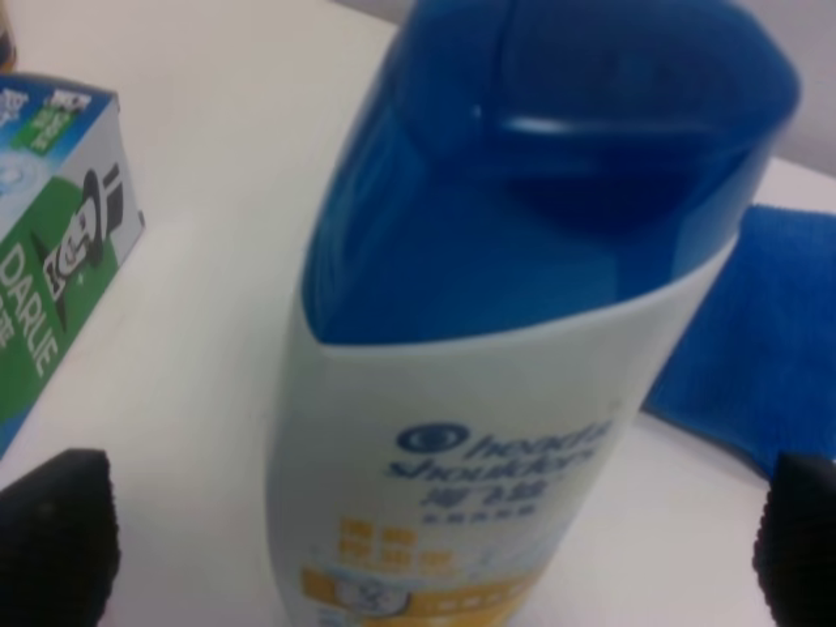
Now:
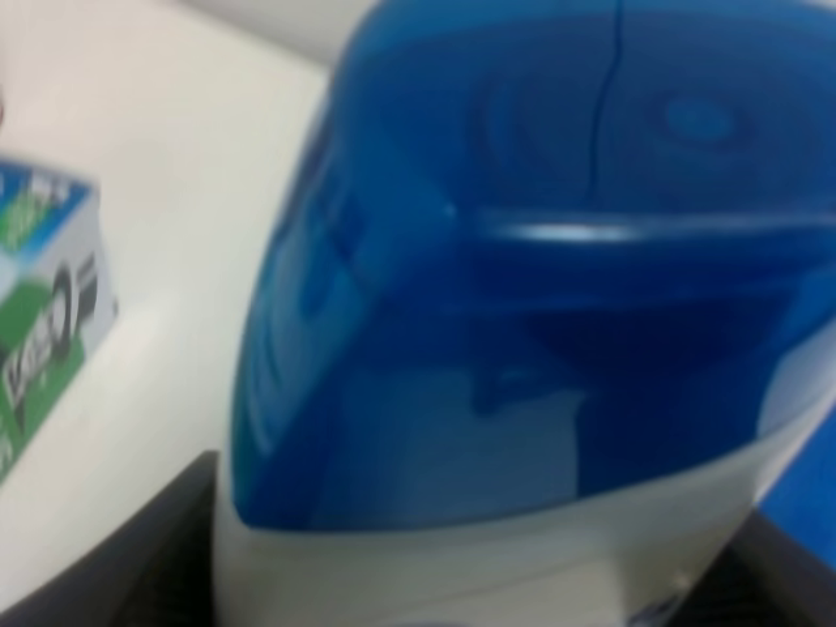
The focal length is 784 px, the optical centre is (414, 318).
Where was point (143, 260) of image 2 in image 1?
[164, 178]
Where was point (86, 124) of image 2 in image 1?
[99, 57]
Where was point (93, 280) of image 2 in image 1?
[118, 189]
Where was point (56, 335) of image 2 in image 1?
[89, 237]
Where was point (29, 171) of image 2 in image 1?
[49, 84]
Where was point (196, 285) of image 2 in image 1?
[216, 198]
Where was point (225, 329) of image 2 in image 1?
[247, 237]
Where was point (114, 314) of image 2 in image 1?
[141, 226]
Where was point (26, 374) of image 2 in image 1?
[64, 273]
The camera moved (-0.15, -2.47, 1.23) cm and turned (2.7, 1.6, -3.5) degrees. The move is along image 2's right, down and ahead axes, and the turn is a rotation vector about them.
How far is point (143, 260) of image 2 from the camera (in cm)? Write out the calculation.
In image 1: (164, 178)
Lens distortion: small
Corrected for the turn = (164, 178) rotated by (-2.7, -1.6, 3.5) degrees = (150, 199)
Shift in y = 199 - 260 = -61 px
Pixels from centre = 199 - 318 = -119 px
Depth = (focal length * move down - pixels from centre * move ahead) / shift = (784 * (-2.47) - (-119) * 1.23) / (-61) = (-1936.48 - (-146.37)) / (-61) = -1790.11 / (-61) = 29.3 cm
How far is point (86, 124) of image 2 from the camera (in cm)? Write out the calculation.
In image 1: (99, 57)
Lens distortion: small
Corrected for the turn = (99, 57) rotated by (-2.7, -1.6, 3.5) degrees = (94, 76)
Shift in y = 76 - 124 = -48 px
Pixels from centre = 76 - 318 = -242 px
Depth = (focal length * move down - pixels from centre * move ahead) / shift = (784 * (-2.47) - (-242) * 1.23) / (-48) = (-1936.48 - (-297.66)) / (-48) = -1638.82 / (-48) = 34.1 cm
